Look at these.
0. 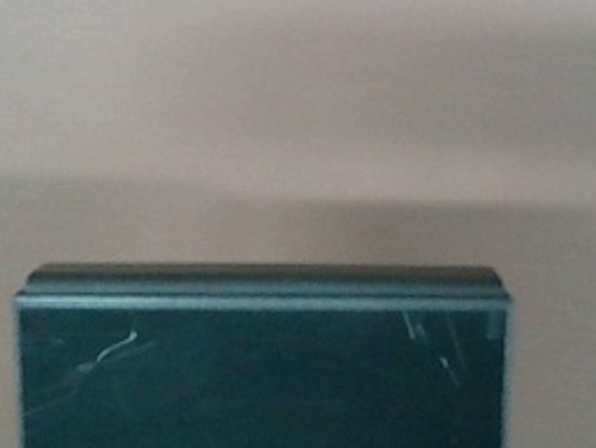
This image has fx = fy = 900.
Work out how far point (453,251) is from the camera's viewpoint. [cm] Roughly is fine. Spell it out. Twenty-three centimetres
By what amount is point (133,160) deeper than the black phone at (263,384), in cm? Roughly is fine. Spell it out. Nine centimetres
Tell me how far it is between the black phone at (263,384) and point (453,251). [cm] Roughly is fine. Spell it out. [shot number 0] Eleven centimetres
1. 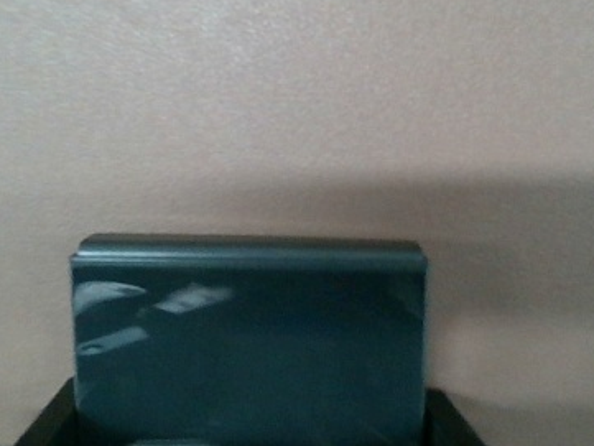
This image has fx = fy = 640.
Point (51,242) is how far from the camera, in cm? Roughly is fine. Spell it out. Fifteen centimetres
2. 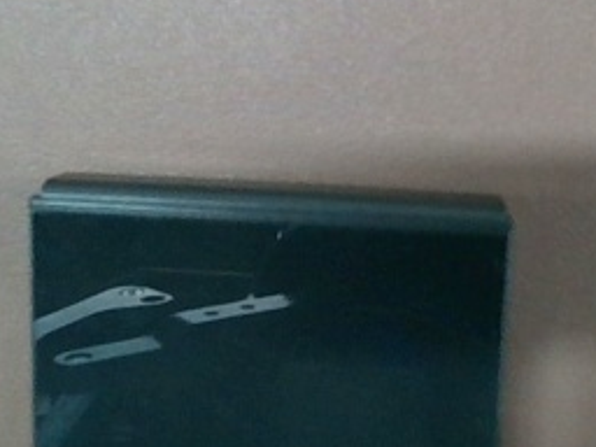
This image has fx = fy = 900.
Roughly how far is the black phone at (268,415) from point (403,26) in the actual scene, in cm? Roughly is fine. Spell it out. Six centimetres
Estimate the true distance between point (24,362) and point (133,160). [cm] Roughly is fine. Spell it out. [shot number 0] Ten centimetres
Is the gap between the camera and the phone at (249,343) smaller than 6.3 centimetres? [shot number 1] No
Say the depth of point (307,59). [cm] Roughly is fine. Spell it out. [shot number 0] Twenty-two centimetres
